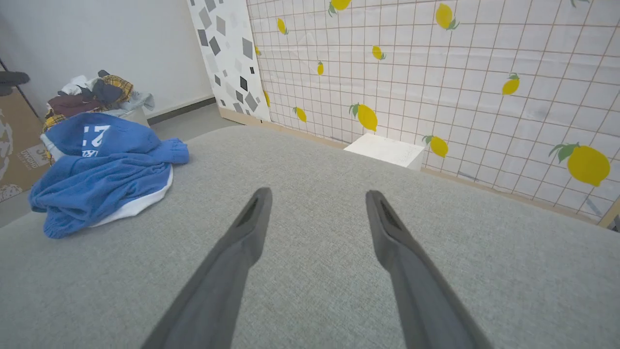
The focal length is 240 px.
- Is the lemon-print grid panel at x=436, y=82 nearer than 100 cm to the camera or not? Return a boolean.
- True
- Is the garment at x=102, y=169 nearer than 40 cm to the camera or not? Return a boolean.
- True
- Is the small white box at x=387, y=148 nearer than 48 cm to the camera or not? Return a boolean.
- False
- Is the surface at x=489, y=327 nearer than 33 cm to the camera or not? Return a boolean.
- True
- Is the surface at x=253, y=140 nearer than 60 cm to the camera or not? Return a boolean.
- True
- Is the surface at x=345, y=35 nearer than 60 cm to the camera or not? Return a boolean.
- False
